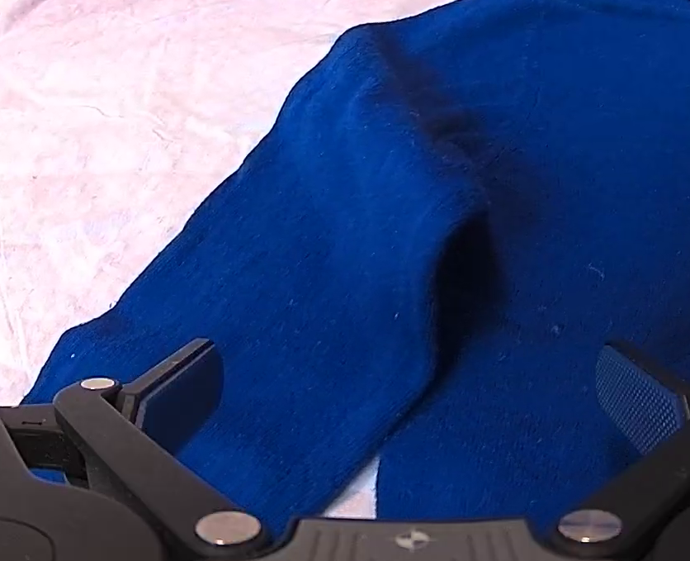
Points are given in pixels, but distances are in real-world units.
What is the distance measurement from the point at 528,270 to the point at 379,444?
80mm

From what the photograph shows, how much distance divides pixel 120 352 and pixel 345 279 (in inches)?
3.51

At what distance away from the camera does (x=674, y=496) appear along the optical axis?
0.064m

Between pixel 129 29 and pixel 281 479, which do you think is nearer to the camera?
pixel 281 479

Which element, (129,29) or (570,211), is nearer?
(570,211)

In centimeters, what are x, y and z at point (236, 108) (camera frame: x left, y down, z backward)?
(5.7, -8.6, -30.3)

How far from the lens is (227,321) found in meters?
0.223

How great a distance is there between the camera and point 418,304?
0.183m

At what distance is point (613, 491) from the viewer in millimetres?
66

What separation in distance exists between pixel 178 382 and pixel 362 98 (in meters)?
0.158

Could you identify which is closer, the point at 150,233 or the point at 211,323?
the point at 211,323

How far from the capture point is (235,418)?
20.0cm

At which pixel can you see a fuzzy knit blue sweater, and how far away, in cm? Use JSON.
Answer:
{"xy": [625, 178], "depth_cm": 22.1}

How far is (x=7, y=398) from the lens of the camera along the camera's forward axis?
22.7cm

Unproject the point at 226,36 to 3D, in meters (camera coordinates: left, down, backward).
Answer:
(0.075, -0.145, -0.348)

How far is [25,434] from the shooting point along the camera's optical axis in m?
0.088

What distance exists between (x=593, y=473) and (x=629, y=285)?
6.9 centimetres

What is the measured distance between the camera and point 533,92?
0.856 feet
